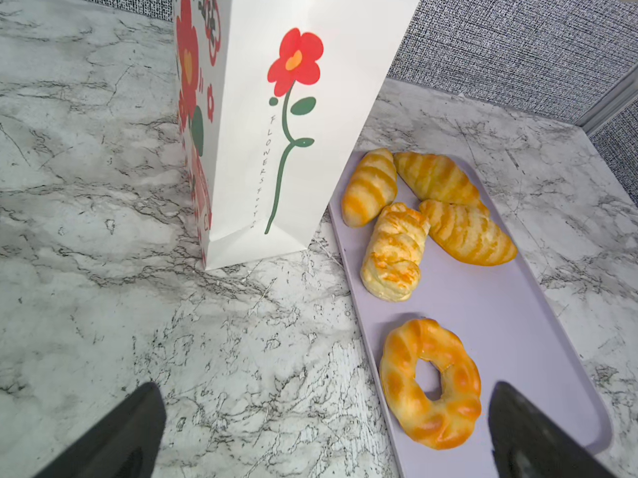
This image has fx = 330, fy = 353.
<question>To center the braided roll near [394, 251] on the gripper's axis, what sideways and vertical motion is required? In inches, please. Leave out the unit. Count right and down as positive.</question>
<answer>[3.1, 4.2]</answer>
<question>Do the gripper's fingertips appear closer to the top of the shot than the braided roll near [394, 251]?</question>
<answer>no</answer>
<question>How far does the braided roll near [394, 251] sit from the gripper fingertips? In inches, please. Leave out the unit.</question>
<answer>10.6</answer>
